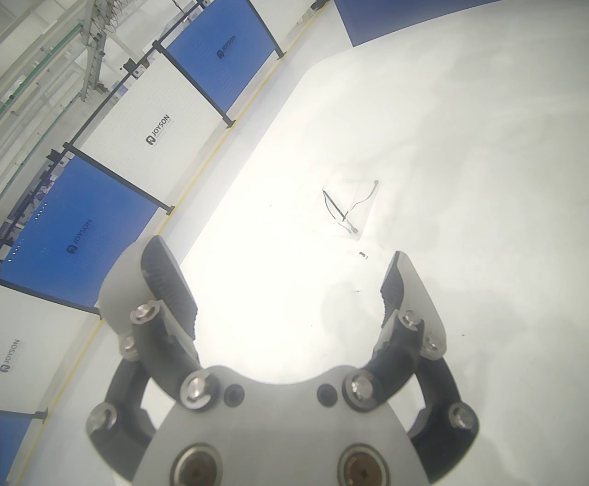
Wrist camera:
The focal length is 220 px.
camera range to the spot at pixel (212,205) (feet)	7.2
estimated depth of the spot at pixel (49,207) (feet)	6.6
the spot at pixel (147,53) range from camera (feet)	7.5
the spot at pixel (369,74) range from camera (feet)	1.4
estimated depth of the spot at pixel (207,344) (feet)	1.1
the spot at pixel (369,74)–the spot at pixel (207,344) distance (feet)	1.9
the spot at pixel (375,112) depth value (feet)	1.2
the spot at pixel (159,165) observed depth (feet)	8.7
